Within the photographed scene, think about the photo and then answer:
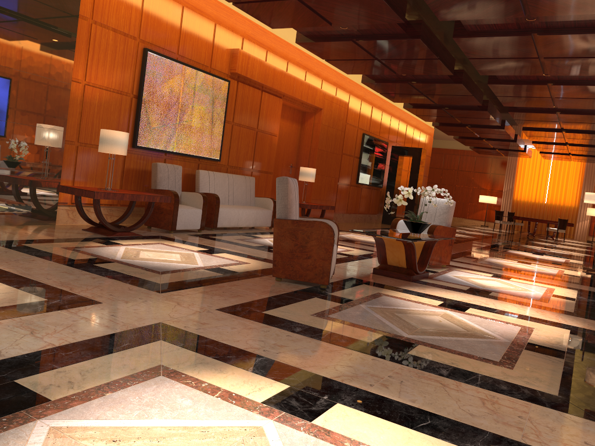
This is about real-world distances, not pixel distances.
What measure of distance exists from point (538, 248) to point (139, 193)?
37.2 ft

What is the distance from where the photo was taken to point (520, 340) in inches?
145

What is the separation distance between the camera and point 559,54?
297 inches

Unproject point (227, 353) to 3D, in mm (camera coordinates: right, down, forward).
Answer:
(-358, 776, 2636)

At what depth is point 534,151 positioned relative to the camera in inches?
974

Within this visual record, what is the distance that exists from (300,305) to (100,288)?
1443 mm

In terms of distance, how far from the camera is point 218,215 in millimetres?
8230

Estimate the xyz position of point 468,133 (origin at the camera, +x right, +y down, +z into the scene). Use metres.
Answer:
(5.61, -2.28, 16.93)

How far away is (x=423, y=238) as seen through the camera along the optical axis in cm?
559

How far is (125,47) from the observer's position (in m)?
7.19

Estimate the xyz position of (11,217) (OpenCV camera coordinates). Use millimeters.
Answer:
(-3345, 177, 6030)

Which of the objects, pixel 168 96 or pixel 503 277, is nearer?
pixel 503 277

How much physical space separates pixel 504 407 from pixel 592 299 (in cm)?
442

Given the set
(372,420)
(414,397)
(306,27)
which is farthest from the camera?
(306,27)

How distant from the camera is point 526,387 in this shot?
2704 millimetres

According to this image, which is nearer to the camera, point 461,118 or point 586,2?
point 586,2

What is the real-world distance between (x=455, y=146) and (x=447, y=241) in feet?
68.1

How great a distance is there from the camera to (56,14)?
20.3ft

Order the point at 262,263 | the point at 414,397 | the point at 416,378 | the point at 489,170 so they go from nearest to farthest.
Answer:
1. the point at 414,397
2. the point at 416,378
3. the point at 262,263
4. the point at 489,170

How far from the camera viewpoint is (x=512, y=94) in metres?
10.5

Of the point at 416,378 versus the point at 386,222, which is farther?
the point at 386,222

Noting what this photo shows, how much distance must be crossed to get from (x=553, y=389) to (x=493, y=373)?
305 millimetres

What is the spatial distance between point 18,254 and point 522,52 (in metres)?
7.13
